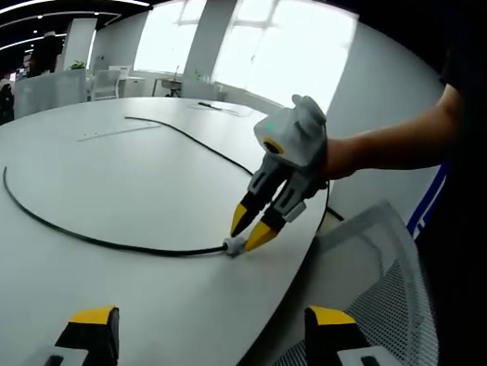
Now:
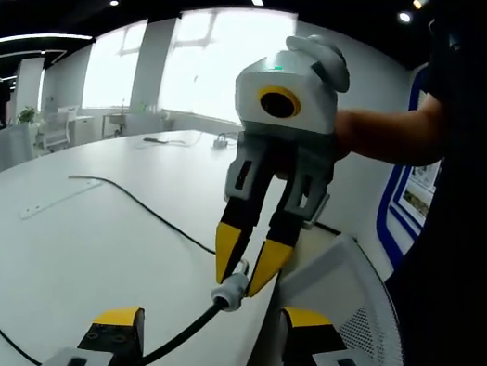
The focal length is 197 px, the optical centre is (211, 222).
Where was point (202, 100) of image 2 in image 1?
[257, 80]
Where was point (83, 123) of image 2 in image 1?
[134, 83]
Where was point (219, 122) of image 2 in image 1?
[271, 104]
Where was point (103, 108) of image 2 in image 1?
[155, 72]
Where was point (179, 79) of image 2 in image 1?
[236, 56]
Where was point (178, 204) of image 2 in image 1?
[232, 155]
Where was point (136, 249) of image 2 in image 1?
[193, 177]
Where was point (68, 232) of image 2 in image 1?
[125, 154]
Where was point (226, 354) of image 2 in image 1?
[268, 278]
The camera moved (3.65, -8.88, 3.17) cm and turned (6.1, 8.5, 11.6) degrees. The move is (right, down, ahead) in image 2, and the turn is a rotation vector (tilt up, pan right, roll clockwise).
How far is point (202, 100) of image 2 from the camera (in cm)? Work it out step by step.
In image 1: (257, 80)
Lens distortion: too large to triangulate
Estimated depth ~ 244.7 cm
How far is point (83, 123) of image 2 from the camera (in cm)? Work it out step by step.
In image 1: (134, 83)
Lens distortion: too large to triangulate
Estimated depth ~ 265.6 cm
